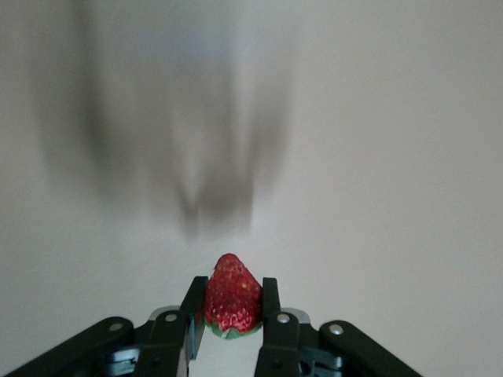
- Does the red strawberry at (233, 294) surpass 1 centimetre in width? (yes/no)
- yes
- From the image, estimate how long the red strawberry at (233, 294) really is. Round it.
- 4 centimetres
- Report the depth value at the red strawberry at (233, 294). Round it.
- 13 centimetres
